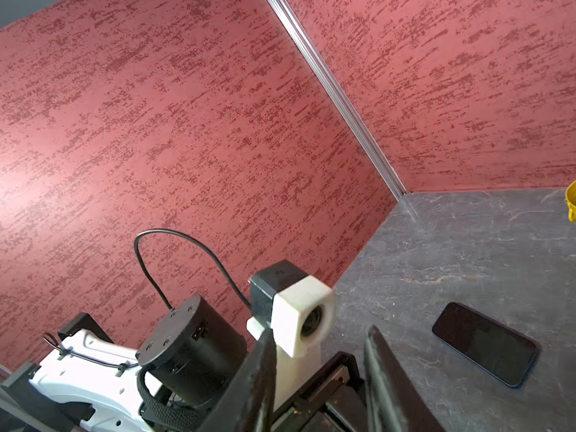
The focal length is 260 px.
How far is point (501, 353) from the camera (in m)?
0.39
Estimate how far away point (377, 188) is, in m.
0.94
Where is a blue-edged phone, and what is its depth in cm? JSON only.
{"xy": [502, 351], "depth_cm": 38.8}
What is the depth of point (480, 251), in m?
0.55
